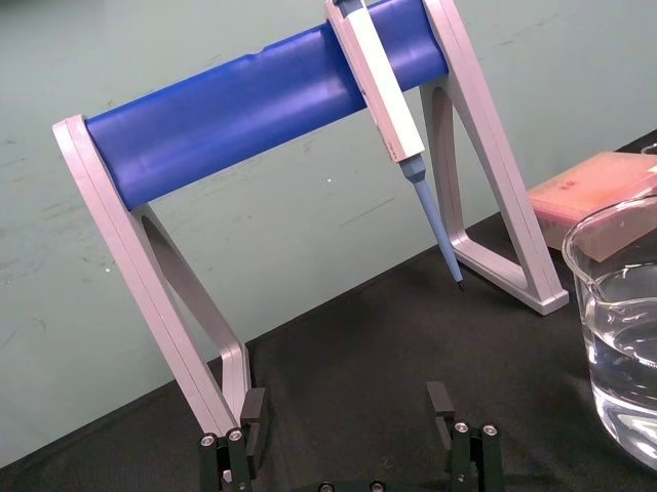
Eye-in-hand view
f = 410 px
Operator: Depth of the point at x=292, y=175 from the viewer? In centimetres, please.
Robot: Its depth is about 66.3 cm.
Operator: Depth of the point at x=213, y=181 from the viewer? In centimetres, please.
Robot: Its depth is about 63.0 cm.
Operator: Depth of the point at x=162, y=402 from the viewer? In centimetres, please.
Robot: Its depth is about 39.1 cm.
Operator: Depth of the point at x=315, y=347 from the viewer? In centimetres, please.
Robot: Its depth is about 38.8 cm.
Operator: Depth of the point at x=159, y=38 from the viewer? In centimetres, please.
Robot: Its depth is about 54.5 cm.
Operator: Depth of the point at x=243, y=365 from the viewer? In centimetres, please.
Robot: Its depth is about 38.6 cm.
